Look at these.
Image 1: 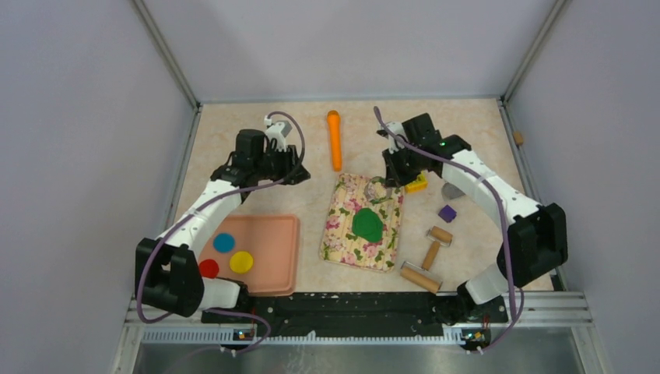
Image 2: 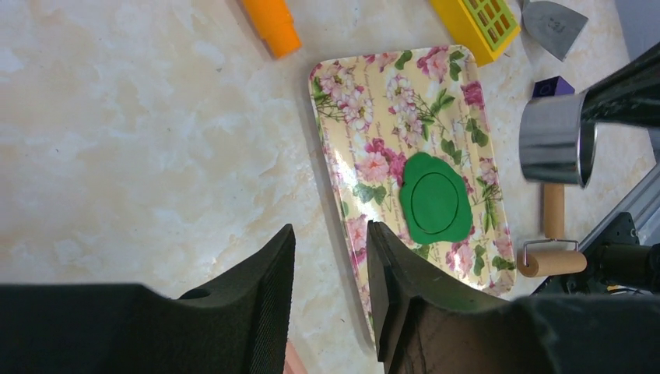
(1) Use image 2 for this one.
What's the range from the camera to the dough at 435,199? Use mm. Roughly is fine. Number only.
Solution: 362
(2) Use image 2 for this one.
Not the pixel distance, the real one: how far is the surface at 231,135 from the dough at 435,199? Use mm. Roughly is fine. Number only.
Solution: 219
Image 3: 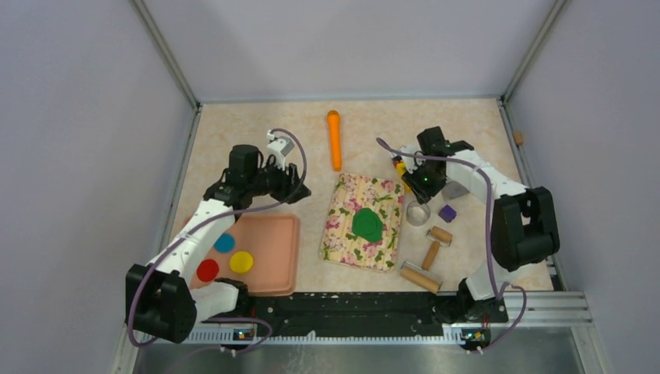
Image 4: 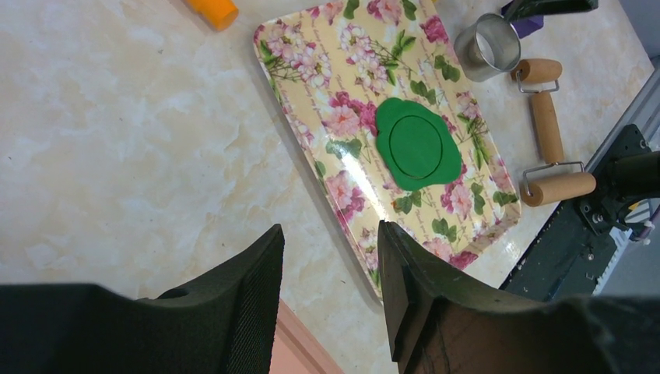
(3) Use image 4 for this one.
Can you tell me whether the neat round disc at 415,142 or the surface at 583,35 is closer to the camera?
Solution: neat round disc at 415,142
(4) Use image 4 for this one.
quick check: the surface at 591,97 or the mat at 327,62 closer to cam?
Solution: mat at 327,62
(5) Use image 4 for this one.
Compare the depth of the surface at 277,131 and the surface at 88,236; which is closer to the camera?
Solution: surface at 88,236
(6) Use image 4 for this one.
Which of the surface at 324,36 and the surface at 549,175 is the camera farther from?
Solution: surface at 549,175
